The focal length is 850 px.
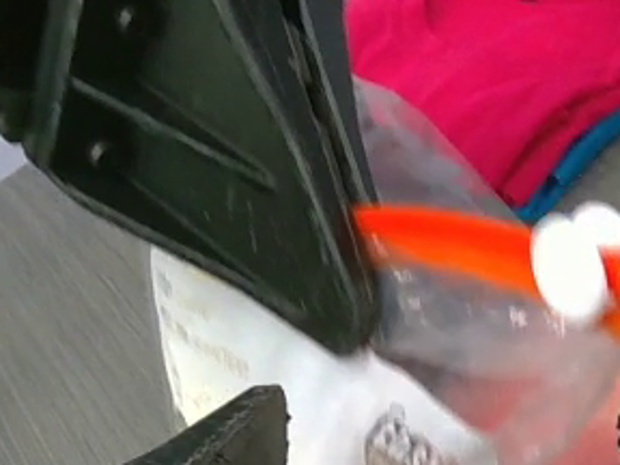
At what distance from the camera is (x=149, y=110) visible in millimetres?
184

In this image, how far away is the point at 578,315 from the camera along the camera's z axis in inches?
4.67

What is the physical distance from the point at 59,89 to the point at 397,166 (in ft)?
0.267

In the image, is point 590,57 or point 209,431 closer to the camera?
point 209,431

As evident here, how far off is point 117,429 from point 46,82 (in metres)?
0.325

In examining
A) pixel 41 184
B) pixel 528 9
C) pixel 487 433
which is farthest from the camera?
pixel 41 184

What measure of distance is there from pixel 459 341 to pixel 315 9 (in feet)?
0.245

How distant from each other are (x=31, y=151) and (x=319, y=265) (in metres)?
0.071

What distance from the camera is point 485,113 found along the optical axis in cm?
46.2

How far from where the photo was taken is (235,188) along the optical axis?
0.177 meters

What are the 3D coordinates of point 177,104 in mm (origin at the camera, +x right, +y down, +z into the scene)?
(-26, -26, 185)

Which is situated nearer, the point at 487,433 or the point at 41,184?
the point at 487,433

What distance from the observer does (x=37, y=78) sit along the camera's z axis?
19.2 centimetres

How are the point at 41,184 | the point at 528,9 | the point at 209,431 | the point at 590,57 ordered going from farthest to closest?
1. the point at 41,184
2. the point at 528,9
3. the point at 590,57
4. the point at 209,431

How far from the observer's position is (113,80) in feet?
0.617

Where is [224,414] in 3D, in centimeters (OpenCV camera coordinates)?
(-1.3, 2.8, 13.2)

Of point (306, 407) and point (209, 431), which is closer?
point (209, 431)

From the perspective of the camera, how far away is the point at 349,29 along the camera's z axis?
565 millimetres

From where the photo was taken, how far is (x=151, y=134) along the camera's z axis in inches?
7.48

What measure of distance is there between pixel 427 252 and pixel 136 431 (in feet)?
1.151

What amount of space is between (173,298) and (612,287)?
118 mm

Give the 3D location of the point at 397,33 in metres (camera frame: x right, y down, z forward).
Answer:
(0.057, -0.127, 0.552)

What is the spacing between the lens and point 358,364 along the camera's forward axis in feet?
0.554
